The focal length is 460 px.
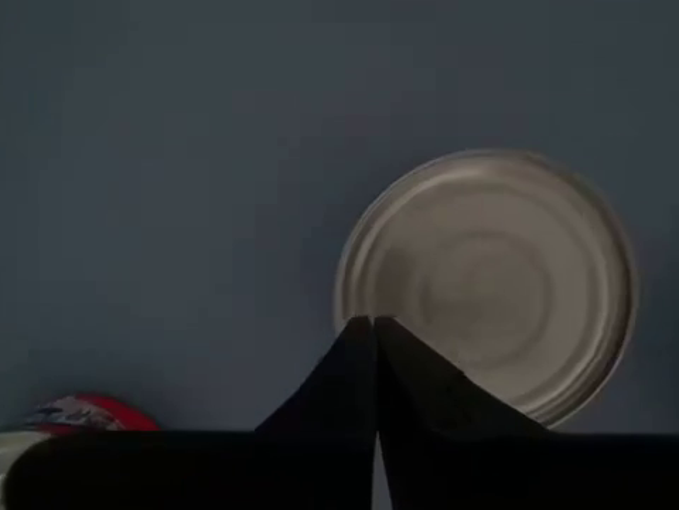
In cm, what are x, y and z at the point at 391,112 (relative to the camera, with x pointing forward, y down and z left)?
(16.5, -5.1, -1.8)

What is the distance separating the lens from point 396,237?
13.6 cm

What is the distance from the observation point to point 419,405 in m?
0.068

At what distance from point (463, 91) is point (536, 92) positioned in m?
0.026

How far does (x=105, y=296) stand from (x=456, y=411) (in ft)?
0.503

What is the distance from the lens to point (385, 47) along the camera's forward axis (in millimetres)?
163

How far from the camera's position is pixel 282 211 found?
16.9 cm

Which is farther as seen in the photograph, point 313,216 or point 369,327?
point 313,216

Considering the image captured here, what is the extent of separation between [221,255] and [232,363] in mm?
42

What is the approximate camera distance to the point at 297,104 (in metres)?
0.165

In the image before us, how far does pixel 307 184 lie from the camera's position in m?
0.168

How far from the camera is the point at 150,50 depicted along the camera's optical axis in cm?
16.5

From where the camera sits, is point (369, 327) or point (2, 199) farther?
point (2, 199)

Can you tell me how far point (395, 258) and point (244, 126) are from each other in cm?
7.7

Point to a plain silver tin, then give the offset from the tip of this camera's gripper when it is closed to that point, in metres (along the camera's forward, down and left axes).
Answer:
[491, 276], offset (0.027, -0.013, -0.038)

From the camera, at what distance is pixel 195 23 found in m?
0.164

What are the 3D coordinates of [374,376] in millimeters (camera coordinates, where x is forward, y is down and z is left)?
(76, 20, -6)

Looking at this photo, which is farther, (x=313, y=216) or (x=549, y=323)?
(x=313, y=216)
